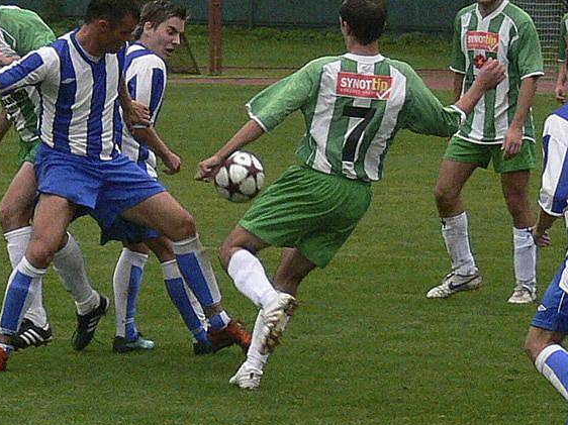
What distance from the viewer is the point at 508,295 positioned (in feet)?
57.9

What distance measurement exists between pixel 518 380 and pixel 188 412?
1.89 meters

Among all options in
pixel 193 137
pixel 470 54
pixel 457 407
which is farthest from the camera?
pixel 193 137

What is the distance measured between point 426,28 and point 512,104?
2435 inches

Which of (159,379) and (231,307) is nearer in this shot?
(159,379)

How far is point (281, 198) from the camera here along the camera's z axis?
42.7 ft

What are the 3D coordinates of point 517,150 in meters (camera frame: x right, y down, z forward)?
(1.30, -0.34, 16.42)

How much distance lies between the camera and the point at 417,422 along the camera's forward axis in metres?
11.8

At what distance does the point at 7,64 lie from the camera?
1379 cm

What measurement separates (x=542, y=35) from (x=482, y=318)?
97.4 ft

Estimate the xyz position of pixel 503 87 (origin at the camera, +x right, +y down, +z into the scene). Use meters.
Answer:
(1.29, -0.74, 17.31)

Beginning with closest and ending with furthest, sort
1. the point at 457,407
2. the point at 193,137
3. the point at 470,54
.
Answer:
1. the point at 457,407
2. the point at 470,54
3. the point at 193,137

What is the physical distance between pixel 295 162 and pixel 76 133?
17.2 m

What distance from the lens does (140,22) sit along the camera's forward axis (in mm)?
14464

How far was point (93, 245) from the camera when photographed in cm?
2069

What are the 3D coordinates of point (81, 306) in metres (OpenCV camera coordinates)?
(-0.99, 0.46, 14.41)

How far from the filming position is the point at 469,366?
545 inches

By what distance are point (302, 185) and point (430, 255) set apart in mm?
7177

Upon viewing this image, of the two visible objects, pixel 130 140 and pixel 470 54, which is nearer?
pixel 130 140

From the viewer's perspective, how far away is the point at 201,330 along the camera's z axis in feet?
47.4

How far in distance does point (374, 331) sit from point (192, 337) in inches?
40.2

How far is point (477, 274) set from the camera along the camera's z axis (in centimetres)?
1764
